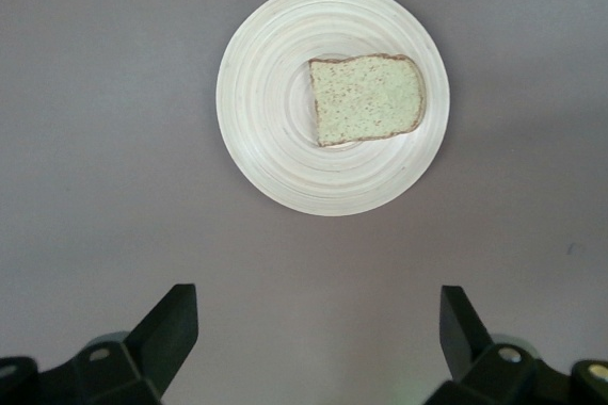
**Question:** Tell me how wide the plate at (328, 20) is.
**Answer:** 12.0 inches

